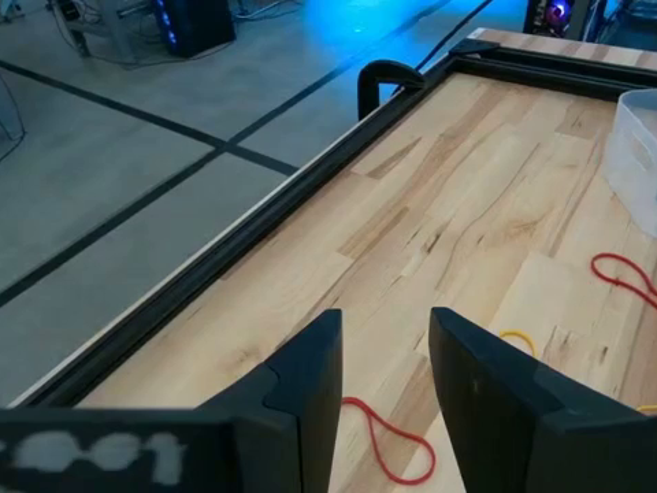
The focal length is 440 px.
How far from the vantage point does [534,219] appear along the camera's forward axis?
0.422 m

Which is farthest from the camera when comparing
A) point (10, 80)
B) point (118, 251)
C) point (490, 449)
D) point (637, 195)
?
point (10, 80)

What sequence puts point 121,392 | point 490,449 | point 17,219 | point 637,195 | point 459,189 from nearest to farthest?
1. point 490,449
2. point 121,392
3. point 637,195
4. point 459,189
5. point 17,219

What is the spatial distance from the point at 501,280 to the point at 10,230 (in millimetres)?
2161

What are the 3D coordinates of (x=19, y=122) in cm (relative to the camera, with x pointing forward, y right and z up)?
(259.7, -175.8, 70.7)

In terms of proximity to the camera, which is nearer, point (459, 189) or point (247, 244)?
point (247, 244)

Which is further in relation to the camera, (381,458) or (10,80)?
(10,80)

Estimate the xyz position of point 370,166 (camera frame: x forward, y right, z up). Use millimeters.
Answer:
(517, 49, 93)

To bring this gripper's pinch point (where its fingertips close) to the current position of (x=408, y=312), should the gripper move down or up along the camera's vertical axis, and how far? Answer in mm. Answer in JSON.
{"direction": "down", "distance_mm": 34}

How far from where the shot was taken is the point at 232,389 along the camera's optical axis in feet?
0.221

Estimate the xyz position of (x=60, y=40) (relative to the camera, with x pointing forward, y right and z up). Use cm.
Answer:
(363.7, -214.0, 165.0)

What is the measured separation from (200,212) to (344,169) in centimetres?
146.9

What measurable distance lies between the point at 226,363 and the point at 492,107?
18.61 inches

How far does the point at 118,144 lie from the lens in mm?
2360

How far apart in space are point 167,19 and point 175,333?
123.50 inches

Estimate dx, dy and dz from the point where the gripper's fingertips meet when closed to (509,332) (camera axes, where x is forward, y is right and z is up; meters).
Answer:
(0.228, 0.126, -0.046)

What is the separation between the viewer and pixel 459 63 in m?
0.666

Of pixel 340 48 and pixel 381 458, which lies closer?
pixel 381 458

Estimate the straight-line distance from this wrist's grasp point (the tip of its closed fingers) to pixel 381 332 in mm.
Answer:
248

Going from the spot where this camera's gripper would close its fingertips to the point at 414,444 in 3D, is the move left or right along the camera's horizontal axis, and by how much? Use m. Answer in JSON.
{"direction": "right", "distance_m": 0.041}

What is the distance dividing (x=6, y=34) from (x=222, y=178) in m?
3.206

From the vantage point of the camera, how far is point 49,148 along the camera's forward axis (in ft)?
7.882

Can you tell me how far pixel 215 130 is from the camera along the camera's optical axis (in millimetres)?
2362

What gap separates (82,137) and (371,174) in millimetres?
2443

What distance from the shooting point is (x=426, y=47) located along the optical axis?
288.1 cm

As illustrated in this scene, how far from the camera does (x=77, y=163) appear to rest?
7.425ft

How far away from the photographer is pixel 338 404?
3.72 inches
